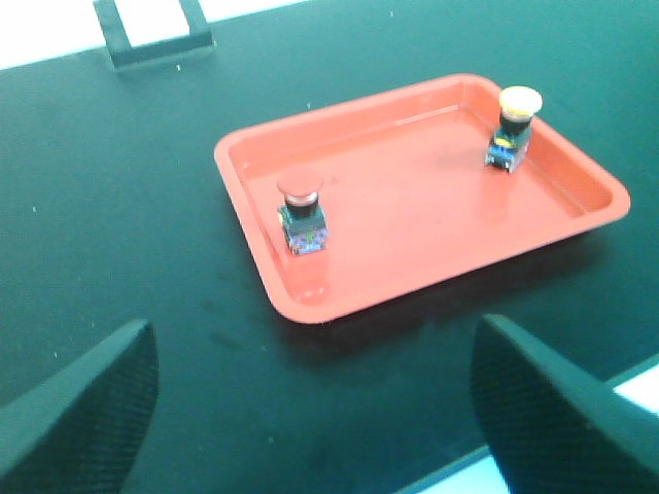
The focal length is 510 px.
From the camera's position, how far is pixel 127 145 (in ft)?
1.977

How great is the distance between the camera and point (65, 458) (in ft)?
0.250

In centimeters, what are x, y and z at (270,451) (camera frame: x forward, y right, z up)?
(34.3, -3.3, -15.1)

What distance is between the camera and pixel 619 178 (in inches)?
20.23

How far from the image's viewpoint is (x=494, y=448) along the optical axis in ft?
0.347

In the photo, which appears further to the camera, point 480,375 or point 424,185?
point 424,185

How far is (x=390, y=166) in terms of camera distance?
543mm

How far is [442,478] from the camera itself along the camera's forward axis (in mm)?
327

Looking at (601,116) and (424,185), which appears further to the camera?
(601,116)

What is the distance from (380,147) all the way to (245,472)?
359mm

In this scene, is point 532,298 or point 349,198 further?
point 349,198

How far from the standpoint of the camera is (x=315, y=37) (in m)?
0.777

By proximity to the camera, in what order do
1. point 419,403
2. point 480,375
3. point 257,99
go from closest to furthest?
point 480,375 < point 419,403 < point 257,99

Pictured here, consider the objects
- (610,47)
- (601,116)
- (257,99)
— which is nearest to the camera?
(601,116)

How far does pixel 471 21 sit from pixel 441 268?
53.5cm

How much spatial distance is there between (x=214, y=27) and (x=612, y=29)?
59.6cm

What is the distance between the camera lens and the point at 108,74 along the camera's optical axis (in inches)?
28.58

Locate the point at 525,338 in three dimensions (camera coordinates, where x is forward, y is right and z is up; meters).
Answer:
(0.103, 0.041, -0.022)

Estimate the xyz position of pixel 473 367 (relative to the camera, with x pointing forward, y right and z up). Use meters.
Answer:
(0.118, 0.035, -0.033)

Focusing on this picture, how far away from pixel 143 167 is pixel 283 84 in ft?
0.732

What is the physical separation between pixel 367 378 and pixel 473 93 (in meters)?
0.379

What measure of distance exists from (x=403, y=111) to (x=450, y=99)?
6.2 cm

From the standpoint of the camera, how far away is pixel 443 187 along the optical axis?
51.4 centimetres
